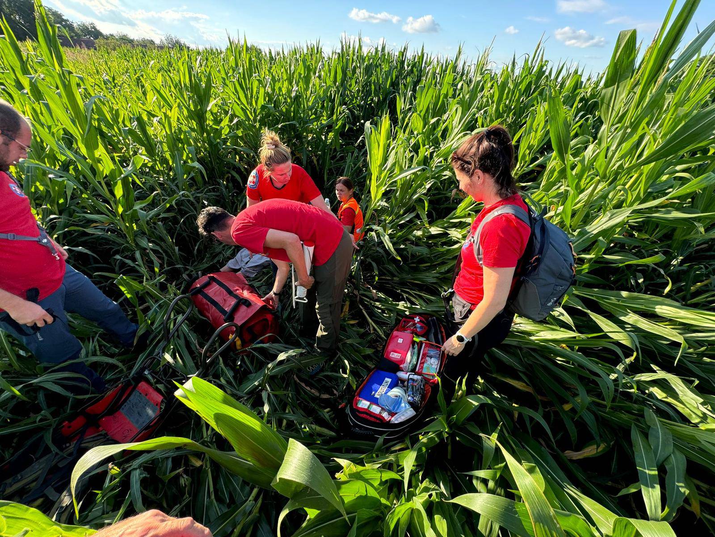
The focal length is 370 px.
Would a 0.9 meters slot accommodate the woman with blonde bun @ (280, 177) widthwise? Answer yes or no.
yes
how wide is the man in red t-shirt @ (286, 248), more than 1 meter? Answer yes or no.
no
What's the camera's distance to the grey backpack? [meters] Digits only.
1.32
what is distance of the man in red t-shirt @ (286, 248) to the camera
[meters] Digits only.
1.77
Ignore everything else; how wide is the grey backpack? [meters] Digits only.
0.34
